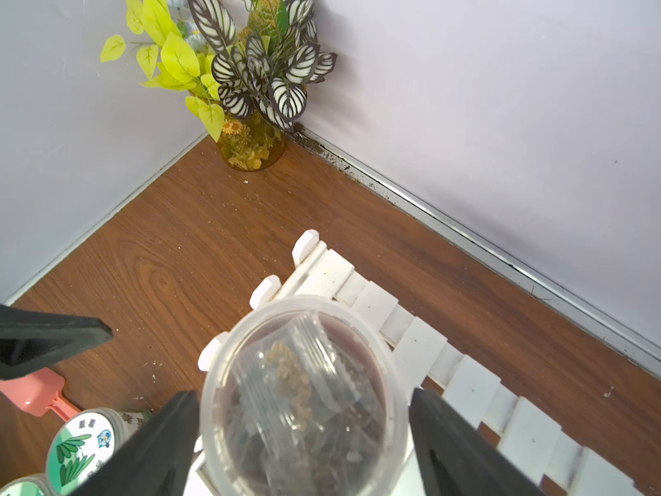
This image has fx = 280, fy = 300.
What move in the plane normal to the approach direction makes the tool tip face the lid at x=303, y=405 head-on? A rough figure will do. About 2 millimeters to the left and 4 millimeters up.
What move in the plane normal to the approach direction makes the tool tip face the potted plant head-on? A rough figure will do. About 69 millimeters to the left and 116 millimeters up.
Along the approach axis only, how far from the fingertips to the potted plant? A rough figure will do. 339 millimeters.
